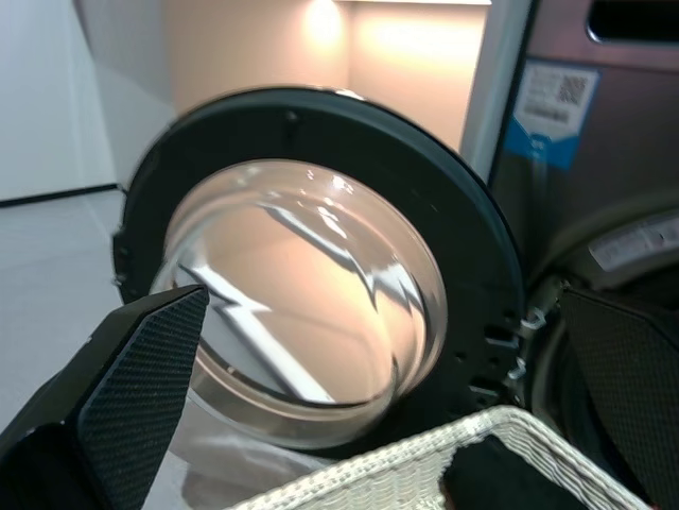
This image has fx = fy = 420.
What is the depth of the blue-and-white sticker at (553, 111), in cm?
33.0
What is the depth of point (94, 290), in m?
1.07
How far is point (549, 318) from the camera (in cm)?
38.8
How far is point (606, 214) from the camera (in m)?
0.32
